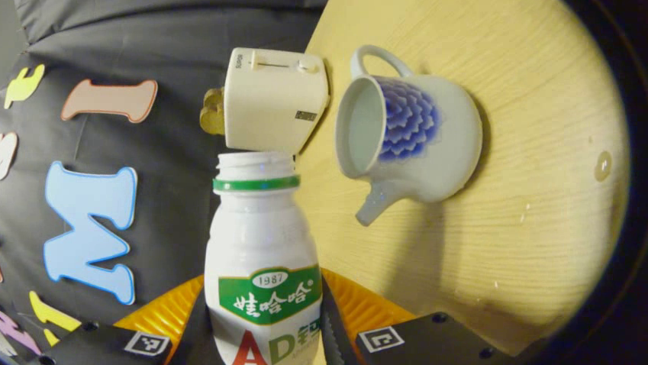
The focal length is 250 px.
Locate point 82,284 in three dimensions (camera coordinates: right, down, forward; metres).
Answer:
(-0.568, 0.320, 0.328)

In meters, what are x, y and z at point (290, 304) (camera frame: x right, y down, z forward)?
(-0.011, 0.059, 0.092)

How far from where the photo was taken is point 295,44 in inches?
19.23

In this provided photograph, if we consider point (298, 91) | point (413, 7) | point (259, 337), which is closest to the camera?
point (259, 337)

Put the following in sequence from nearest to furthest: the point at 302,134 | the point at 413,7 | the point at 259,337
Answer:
the point at 259,337 < the point at 413,7 < the point at 302,134

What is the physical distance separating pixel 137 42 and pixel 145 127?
0.296 m

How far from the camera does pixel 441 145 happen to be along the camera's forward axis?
0.339ft

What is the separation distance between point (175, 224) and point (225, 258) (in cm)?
46.8

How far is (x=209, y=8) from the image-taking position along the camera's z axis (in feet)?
1.233

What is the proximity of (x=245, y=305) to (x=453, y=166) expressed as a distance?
0.116 meters

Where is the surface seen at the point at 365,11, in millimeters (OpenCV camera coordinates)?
(67, -225, 222)

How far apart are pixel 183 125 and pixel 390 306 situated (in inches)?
22.90

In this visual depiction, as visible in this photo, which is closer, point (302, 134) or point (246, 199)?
point (246, 199)

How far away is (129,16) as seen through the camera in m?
0.345

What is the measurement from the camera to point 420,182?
11.6cm

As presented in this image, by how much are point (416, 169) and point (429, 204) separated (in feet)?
0.196

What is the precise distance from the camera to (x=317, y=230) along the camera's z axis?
1.208 ft

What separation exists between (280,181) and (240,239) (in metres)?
0.031

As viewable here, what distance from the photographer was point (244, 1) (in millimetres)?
397

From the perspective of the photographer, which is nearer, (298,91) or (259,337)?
(259,337)

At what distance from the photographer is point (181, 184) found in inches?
18.79

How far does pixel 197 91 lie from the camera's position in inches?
19.55

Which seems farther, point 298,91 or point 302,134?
point 302,134
